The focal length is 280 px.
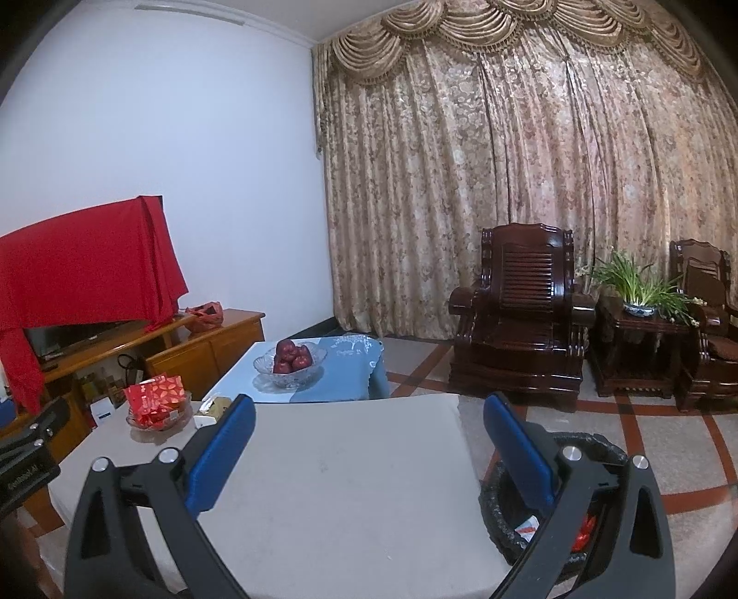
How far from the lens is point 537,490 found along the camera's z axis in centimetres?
6.7

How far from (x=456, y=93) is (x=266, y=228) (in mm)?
2004

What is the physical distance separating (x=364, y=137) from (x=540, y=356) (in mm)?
2381

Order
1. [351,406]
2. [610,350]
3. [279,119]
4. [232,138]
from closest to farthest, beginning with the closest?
1. [351,406]
2. [610,350]
3. [232,138]
4. [279,119]

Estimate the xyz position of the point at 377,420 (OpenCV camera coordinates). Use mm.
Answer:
(22, 287, 720)

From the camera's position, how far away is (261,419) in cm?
75.4

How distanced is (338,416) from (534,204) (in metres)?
1.98

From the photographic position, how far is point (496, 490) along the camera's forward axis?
1.328 feet

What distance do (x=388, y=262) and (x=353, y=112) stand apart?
161.3 cm

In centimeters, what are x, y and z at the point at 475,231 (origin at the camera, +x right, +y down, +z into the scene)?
(83.6, -64.8, 206.1)

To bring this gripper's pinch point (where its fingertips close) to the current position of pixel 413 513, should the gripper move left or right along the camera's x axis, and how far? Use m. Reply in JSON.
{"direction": "right", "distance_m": 0.080}

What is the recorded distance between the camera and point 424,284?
247.2cm

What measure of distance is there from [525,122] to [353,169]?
165.9 centimetres

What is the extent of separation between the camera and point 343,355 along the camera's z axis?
1169mm

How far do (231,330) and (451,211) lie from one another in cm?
188.0

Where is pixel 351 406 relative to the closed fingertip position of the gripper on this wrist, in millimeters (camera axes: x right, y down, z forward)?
(-54, 235, 667)

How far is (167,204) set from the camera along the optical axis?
1416mm

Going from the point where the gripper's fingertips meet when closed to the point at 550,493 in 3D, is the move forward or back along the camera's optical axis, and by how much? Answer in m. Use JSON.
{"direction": "back", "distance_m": 0.068}

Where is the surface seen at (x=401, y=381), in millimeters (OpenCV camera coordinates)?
(216, 460, 1883)

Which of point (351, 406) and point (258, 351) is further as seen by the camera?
point (258, 351)

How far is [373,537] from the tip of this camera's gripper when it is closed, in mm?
425

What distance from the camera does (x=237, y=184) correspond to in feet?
6.18

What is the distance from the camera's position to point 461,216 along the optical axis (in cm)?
209.9

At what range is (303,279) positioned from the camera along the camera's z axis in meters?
2.62

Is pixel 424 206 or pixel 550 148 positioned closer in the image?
pixel 550 148

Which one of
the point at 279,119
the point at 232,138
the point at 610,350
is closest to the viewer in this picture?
the point at 610,350
